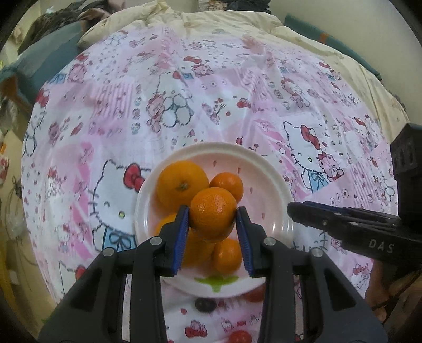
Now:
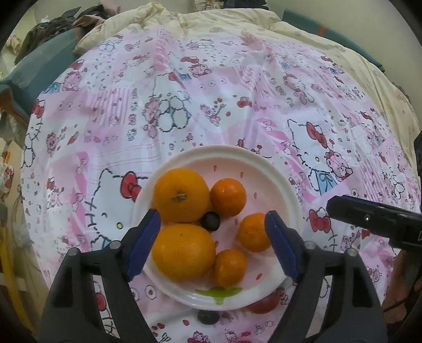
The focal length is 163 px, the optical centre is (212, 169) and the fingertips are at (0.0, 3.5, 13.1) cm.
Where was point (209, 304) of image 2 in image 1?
[206, 292]
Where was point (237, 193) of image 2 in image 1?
[235, 186]
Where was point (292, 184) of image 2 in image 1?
[286, 181]
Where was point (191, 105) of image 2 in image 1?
[193, 103]
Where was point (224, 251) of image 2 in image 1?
[222, 240]
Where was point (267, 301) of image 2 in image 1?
[262, 290]
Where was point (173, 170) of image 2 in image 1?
[177, 162]
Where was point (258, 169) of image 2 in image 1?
[254, 166]
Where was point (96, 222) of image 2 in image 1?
[98, 210]
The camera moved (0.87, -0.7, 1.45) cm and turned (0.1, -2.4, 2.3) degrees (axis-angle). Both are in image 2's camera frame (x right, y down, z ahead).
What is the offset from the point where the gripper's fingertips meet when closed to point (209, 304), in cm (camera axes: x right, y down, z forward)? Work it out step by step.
In image 1: (206, 292)
Lens distortion: too large to triangulate
Depth ≈ 12.7 cm
Right of the camera ≈ -0.3 cm
Down from the camera ≈ 14.2 cm
Offset = (right, down, depth) - fingertips = (-0.3, 14.2, 12.7) - (0.0, 3.5, 13.1) = (-0.3, 10.7, -0.4) cm
Between the fingers? no
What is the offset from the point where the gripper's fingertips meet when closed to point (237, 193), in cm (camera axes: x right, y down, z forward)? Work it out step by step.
In image 1: (235, 186)
Lens distortion: small
Without the rotation = (235, 186) rotated by (-0.1, 2.4, -2.3) degrees = (243, 185)
Parallax in y = 185 - 193 = -8 px, too small to triangulate
Depth ≈ 17.3 cm
Right of the camera ≈ 2.8 cm
Down from the camera ≈ 2.6 cm
Offset = (right, down, depth) - fingertips = (2.8, 2.6, 17.3) - (0.0, 3.5, 13.1) = (2.8, -0.9, 4.2) cm
Between the fingers? no
